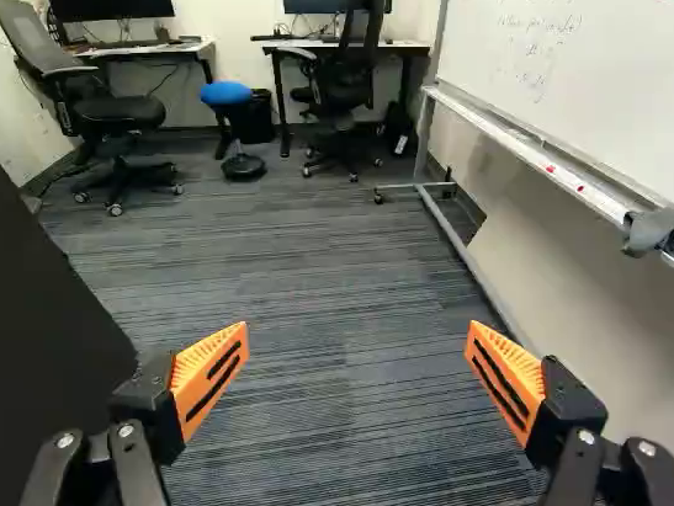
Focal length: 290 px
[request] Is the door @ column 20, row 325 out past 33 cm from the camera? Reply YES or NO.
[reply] YES
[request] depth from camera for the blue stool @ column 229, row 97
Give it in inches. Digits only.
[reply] 73.8
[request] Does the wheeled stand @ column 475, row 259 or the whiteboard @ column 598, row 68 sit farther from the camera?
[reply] wheeled stand
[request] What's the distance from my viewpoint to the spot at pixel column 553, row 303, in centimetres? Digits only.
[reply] 95.5
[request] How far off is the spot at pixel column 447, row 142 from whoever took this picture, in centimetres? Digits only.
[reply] 207.8
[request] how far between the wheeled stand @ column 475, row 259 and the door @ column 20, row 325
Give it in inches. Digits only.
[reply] 62.0
